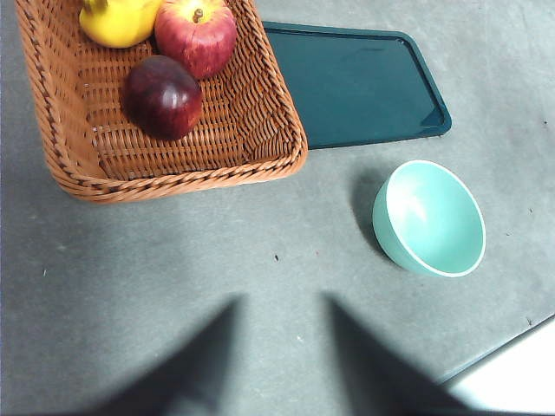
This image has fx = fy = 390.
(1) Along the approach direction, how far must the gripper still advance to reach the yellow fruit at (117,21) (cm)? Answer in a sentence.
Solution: Along where the gripper points, the separation between its tips and the yellow fruit at (117,21) is 22.9 cm.
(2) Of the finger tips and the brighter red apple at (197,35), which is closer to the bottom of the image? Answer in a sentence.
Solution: The finger tips are nearer the bottom of the image than the brighter red apple at (197,35).
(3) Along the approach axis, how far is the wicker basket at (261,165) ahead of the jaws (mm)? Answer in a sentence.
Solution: The along-axis distance from the fingertips to the wicker basket at (261,165) works out to 200 mm.
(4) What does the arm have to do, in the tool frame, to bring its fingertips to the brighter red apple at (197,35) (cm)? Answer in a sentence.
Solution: The TCP reaches the brighter red apple at (197,35) after a tool-frame translation of 7.2 cm to the left, 9.0 cm up and 24.7 cm forward.
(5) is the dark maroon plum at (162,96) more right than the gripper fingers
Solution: No.
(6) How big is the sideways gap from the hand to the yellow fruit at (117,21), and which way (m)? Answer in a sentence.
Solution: The off-center distance of the yellow fruit at (117,21) from the gripper centerline is 0.129 m to the left.
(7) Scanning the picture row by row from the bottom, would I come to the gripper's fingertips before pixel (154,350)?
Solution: No.
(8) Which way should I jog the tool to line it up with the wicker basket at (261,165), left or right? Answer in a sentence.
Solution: In the photo, the wicker basket at (261,165) is found to the left of the gripper.
